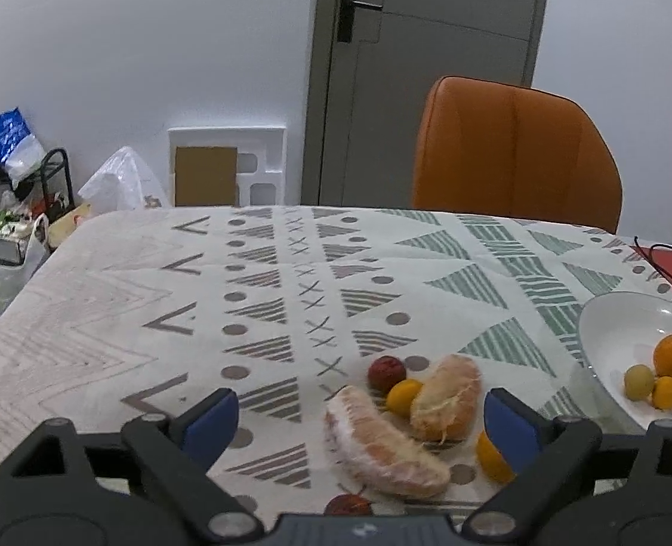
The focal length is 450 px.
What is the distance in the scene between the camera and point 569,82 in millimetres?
1337

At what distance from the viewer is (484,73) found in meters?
1.576

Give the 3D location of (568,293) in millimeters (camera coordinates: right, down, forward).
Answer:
(233, 19, 402)

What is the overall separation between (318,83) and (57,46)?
107.9 centimetres

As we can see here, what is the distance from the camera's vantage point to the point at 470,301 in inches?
14.77

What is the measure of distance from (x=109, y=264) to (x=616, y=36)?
4.849ft

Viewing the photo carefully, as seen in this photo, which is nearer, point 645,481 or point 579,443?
point 645,481

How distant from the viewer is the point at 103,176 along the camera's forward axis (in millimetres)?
1425

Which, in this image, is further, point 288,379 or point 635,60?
point 635,60

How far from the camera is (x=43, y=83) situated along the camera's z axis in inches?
54.79

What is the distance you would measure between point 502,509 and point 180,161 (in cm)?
172.5

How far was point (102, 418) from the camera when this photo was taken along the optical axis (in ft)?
0.770

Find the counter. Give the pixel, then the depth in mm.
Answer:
[142, 297], 351 mm

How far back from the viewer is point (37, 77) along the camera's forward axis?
1370 millimetres

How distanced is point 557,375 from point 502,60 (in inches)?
64.44

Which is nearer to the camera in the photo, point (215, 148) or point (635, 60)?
point (635, 60)

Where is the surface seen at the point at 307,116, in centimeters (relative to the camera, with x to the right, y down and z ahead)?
(-11.3, -59.8, 162.0)

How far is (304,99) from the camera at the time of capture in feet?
5.214
